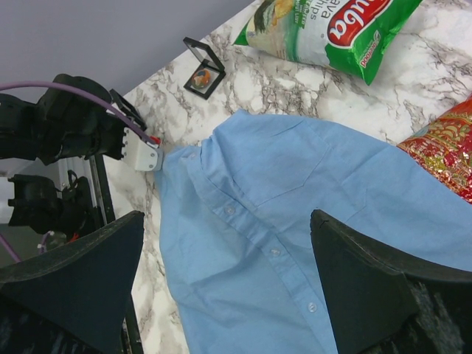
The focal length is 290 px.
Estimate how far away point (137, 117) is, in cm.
61.3
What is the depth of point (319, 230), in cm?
12.9
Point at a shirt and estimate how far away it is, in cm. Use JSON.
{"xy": [240, 195], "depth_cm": 34.0}
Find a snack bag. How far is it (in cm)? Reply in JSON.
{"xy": [344, 36], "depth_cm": 41.5}
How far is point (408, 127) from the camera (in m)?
0.41
